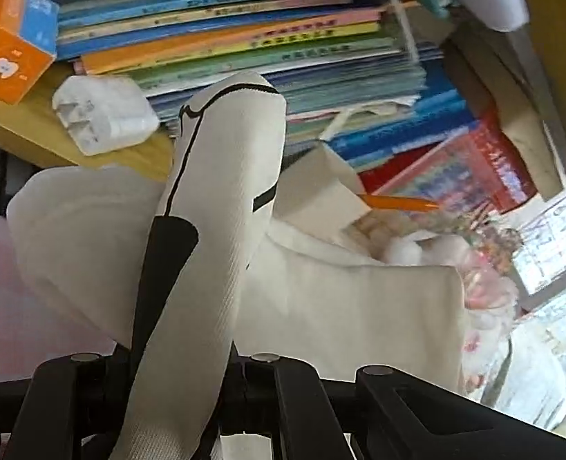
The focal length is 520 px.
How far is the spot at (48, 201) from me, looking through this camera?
Maybe 13.0 cm.
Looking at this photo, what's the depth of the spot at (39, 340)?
Maybe 22.7 cm.
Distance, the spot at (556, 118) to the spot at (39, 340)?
The distance is about 52.4 cm.
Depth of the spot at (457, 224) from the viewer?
Estimated at 49.3 cm.
